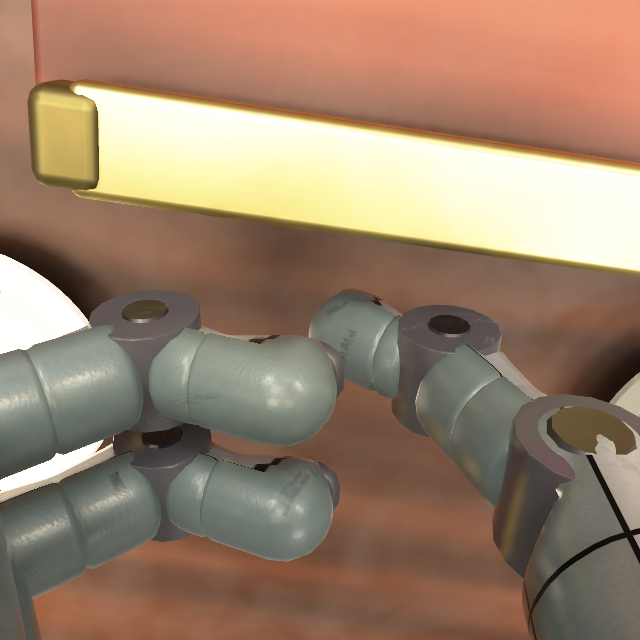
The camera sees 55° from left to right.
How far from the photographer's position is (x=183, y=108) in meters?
0.091

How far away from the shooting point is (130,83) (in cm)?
10.1

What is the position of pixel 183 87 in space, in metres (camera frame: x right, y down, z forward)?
(-0.023, -0.038, 0.101)

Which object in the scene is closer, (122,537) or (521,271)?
(122,537)

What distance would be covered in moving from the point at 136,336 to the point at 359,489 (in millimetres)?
191

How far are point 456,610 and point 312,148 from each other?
0.262m

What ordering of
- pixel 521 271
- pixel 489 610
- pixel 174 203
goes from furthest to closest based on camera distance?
1. pixel 489 610
2. pixel 521 271
3. pixel 174 203

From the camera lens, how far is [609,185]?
0.095 m

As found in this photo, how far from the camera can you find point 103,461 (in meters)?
0.096

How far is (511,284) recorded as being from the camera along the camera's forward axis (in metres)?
0.216

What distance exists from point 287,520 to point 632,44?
9.2 cm

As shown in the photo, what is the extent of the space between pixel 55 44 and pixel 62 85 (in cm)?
1.3

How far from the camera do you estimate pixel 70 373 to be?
79 mm

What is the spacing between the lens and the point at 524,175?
0.094 metres

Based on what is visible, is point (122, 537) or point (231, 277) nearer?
point (122, 537)

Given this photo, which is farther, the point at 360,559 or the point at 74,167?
the point at 360,559

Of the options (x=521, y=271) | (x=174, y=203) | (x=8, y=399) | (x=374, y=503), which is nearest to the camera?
(x=8, y=399)

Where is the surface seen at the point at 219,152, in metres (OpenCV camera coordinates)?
(-0.015, -0.026, 0.093)

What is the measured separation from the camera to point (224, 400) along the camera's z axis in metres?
0.081

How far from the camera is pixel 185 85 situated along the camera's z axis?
0.101 metres

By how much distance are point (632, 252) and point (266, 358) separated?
0.063 metres

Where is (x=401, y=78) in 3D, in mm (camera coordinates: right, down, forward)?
(13, -40, 100)

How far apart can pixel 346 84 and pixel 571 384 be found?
0.570 feet
